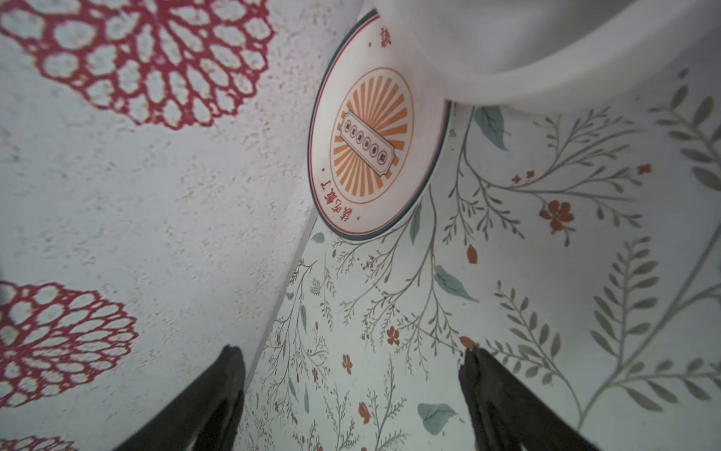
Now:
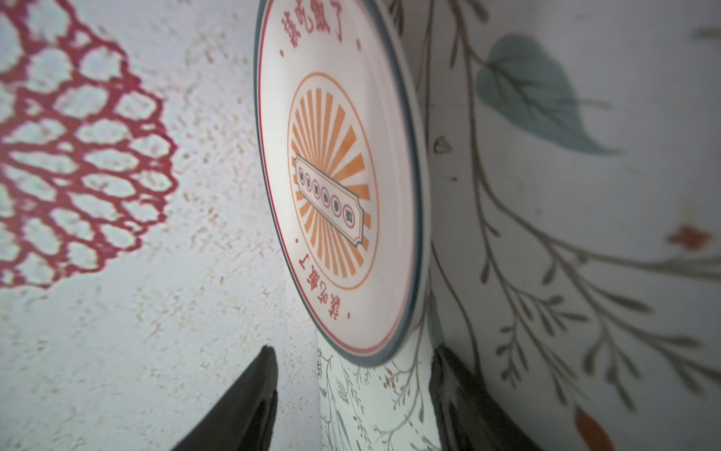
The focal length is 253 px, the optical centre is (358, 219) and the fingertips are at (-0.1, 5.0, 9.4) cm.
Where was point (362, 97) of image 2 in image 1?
[420, 96]
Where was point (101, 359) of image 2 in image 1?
[141, 199]
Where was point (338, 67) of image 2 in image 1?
[410, 74]
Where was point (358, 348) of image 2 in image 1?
[360, 232]
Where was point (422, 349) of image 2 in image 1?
[402, 237]
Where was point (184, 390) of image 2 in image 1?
[181, 255]
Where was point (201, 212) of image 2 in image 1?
[260, 121]
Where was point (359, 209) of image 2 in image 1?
[392, 154]
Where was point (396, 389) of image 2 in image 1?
[373, 268]
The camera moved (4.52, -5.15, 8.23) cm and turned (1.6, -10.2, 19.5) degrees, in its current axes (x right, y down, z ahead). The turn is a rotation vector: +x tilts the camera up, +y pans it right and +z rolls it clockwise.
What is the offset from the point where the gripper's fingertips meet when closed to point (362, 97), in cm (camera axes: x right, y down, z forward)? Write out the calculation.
Match in image 1: (420, 96)
Lens distortion: small
With the camera's turn undone = (420, 96) rotated by (-1.6, 10.2, -19.5) degrees = (422, 77)
Disparity in x = 422 - 362 = 60 px
Pixels from centre = 422 - 358 = 64 px
Depth = (focal length × move right - pixels from centre × move ahead) / disparity = (253 × 4.52 - 64 × 8.23) / 60 = (1143.56 - 526.72) / 60 = 616.84 / 60 = 10.3 cm
Right of the camera ≈ 0.2 cm
Down from the camera ≈ -4.6 cm
Offset = (right, down, depth) - fingertips = (0.2, -4.6, 10.3) - (-0.1, 5.0, 9.4) = (0.3, -9.6, 0.9) cm
If I closed now, would that point be between the fingertips? no
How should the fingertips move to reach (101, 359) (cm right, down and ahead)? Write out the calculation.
Match in image 1: (141, 199)
Lens distortion: small
With the camera's turn undone = (141, 199) rotated by (-1.6, 10.2, -19.5) degrees = (214, 266)
Disparity in x = 214 - 101 = 113 px
Pixels from centre = 214 - 358 = -144 px
Depth = (focal length × move right - pixels from centre × move ahead) / disparity = (253 × 4.52 - (-144) × 8.23) / 113 = (1143.56 - (-1185.12)) / 113 = 2328.68 / 113 = 20.6 cm
Right of the camera ≈ -21.1 cm
Down from the camera ≈ 10.8 cm
Offset = (right, down, depth) - fingertips = (-21.1, 10.8, 20.6) - (-0.1, 5.0, 9.4) = (-21.0, 5.8, 11.2) cm
If I closed now, would that point be between the fingertips? no
